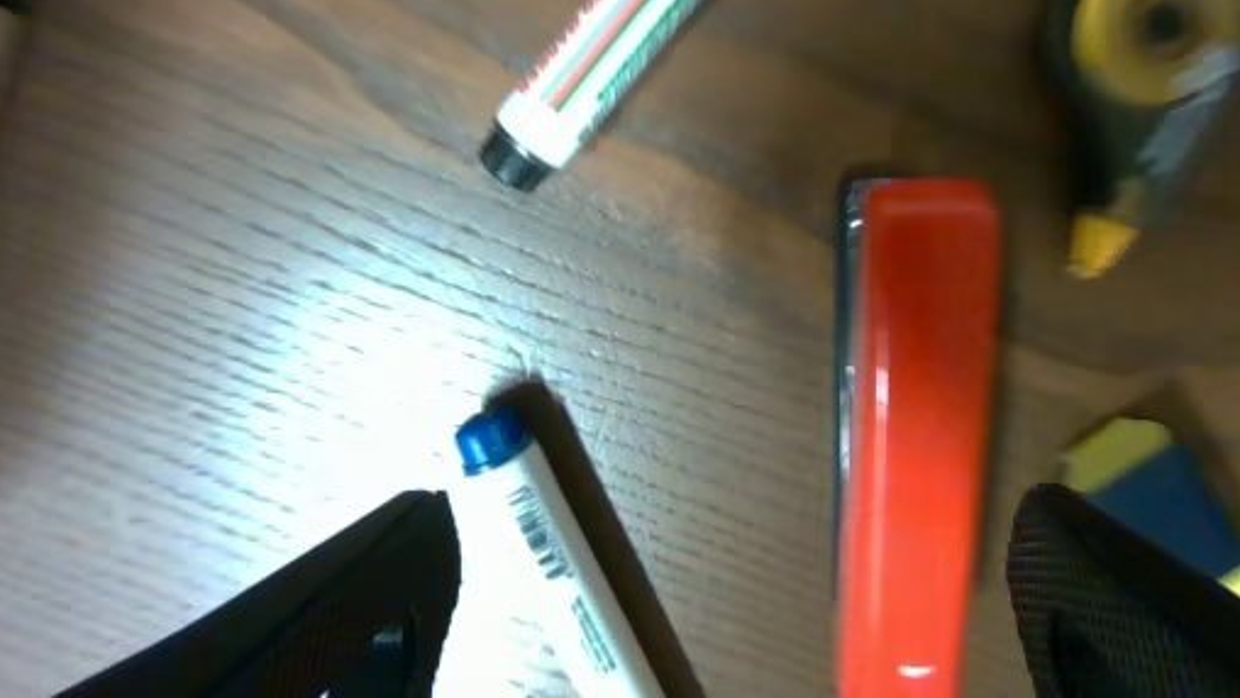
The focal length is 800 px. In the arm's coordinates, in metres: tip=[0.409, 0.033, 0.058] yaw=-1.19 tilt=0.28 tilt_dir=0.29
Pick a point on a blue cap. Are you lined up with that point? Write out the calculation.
Blue cap: pixel (494, 438)
Where the gripper would land: (719, 372)
Error right in the image: about -0.044 m
Error up in the image: about -0.010 m
Image right, in the arm's axes = (cos(yaw), sin(yaw)) = (cos(-1.19), sin(-1.19)) = (0.372, -0.928)
Image up, in the arm's axes = (-sin(yaw), cos(yaw)) = (0.928, 0.372)
Move = error right * image right + error up * image up = -0.044 * (0.372, -0.928) + (-0.010) * (0.928, 0.372) = (-0.026, 0.037) m
Target = tip + move = (0.409, 0.033) + (-0.026, 0.037) = (0.383, 0.070) m
Length of the move = sqrt((-0.026)^2 + 0.037^2) = 0.045 m
Lined up (within 0.02 m)? 0.045 >= 0.02, so no
